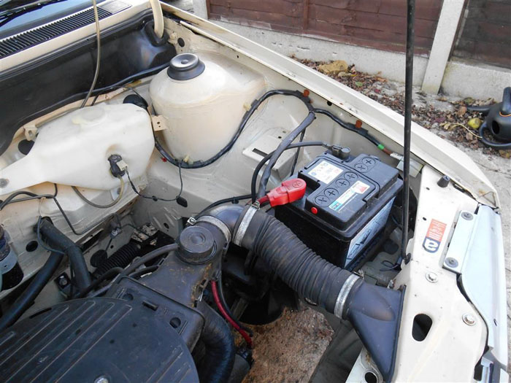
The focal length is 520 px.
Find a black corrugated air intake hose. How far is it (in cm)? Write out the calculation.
Location: (318, 279)
Opposite edges: (217, 207), (397, 337)
Span in the image = √((397 - 217)² + (337 - 207)²) = 222 px
Actual span ≈ 34.9 cm
Distance from the camera = focal length × actual span / span in the image = 520 × 34.9 / 222 = 81.7 cm
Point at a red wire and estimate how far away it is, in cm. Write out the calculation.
Location: (227, 315)
Opposite edges: (211, 281), (250, 348)
Span in the image = √((250 - 211)² + (348 - 281)²) = 78 px
Actual span ≈ 15.0 cm
Distance from the camera = focal length × actual span / span in the image = 520 × 15.0 / 78 = 100.0 cm
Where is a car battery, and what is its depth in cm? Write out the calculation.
Location: (342, 206)
Opposite edges: (304, 242), (385, 163)
Span in the image = √((385 - 304)² + (242 - 163)²) = 113 px
Actual span ≈ 19.7 cm
Distance from the camera = focal length × actual span / span in the image = 520 × 19.7 / 113 = 90.7 cm
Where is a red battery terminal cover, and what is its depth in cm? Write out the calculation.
Location: (285, 192)
Opposite edges: (260, 203), (306, 184)
Span in the image = √((306 - 260)² + (203 - 184)²) = 50 px
Actual span ≈ 8.6 cm
Distance from the camera = focal length × actual span / span in the image = 520 × 8.6 / 50 = 89.4 cm
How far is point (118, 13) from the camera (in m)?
1.22
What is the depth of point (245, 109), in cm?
124.5
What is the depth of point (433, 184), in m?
1.00
